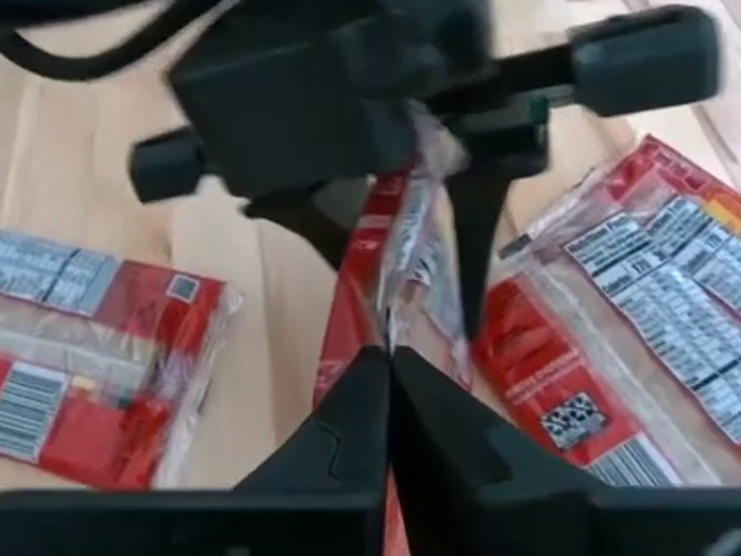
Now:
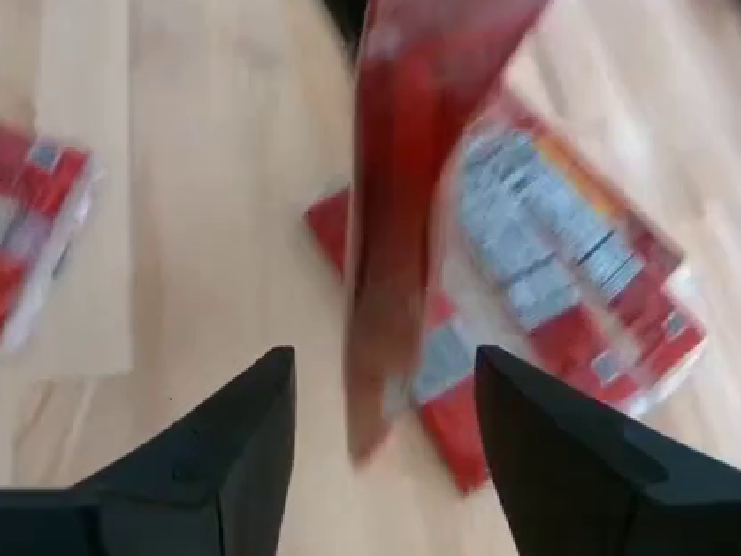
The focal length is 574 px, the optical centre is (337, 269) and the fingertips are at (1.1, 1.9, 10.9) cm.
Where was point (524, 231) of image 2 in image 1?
[711, 318]
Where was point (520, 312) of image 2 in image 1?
[724, 419]
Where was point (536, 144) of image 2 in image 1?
[708, 207]
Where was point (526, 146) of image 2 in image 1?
[697, 211]
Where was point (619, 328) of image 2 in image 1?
out of view
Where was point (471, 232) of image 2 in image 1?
[638, 326]
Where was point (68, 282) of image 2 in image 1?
[213, 417]
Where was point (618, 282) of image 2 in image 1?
out of view
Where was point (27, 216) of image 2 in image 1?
[170, 357]
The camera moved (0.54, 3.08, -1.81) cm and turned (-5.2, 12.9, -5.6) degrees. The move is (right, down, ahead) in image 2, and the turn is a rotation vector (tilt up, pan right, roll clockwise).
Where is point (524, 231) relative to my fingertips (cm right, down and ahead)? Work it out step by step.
Same point in image 1: (711, 318)
Lens distortion: small
Without the rotation = (711, 318) rotated by (5.2, -12.9, 5.6) degrees = (543, 290)
Disparity in y = 290 - 231 = 59 px
Pixels from centre = 290 - 269 = 21 px
Depth = (focal length × move down - pixels from centre × move ahead) / disparity = (574 × 3.08 - 21 × (-1.81)) / 59 = (1767.92 - (-38.01)) / 59 = 1805.93 / 59 = 30.6 cm
Right of the camera = (x - centre x) × depth / focal length = (524 - 337) × 30.6 / 574 = 10.0 cm
Down from the camera = (y - centre y) × depth / focal length = (231 - 269) × 30.6 / 574 = -2.0 cm
Offset = (right, down, depth) - fingertips = (10.0, -2.0, 30.6) - (1.1, 1.9, 10.9) = (8.9, -3.9, 19.7) cm
Is that point where the fingertips would close? no
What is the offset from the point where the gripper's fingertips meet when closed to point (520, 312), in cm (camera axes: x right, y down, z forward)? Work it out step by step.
Same point in image 1: (724, 419)
Lens distortion: small
Without the rotation = (724, 419) rotated by (5.2, -12.9, 5.6) degrees = (542, 378)
Disparity in y = 378 - 312 = 66 px
Pixels from centre = 378 - 269 = 109 px
Depth = (focal length × move down - pixels from centre × move ahead) / disparity = (574 × 3.08 - 109 × (-1.81)) / 66 = (1767.92 - (-197.29)) / 66 = 1965.21 / 66 = 29.8 cm
Right of the camera = (x - centre x) × depth / focal length = (520 - 337) × 29.8 / 574 = 9.5 cm
Down from the camera = (y - centre y) × depth / focal length = (312 - 269) × 29.8 / 574 = 2.2 cm
Offset = (right, down, depth) - fingertips = (9.5, 2.2, 29.8) - (1.1, 1.9, 10.9) = (8.4, 0.3, 18.9) cm
Is that point where the fingertips would close? no
